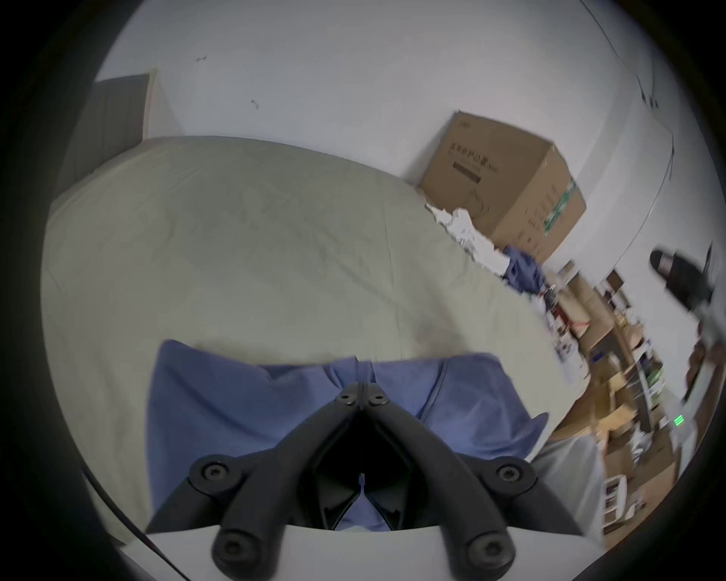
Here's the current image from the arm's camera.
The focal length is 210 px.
<question>does the spot at pixel [363, 376] sit closer to the lens than the spot at pixel [227, 373] does
(Y/N)</question>
<answer>N</answer>
<question>How much farther off is the spot at pixel [425, 324] than the spot at pixel [435, 417] (centimeters)? Roughly is fine.</question>
<answer>13 centimetres</answer>
<question>Range to the spot at pixel [399, 381] (centimeters)? Roughly is fine.</question>
<answer>22 centimetres</answer>
<question>depth of the spot at pixel [278, 373]
Answer in centimeters. Roughly is fine.</question>
<answer>18 centimetres</answer>
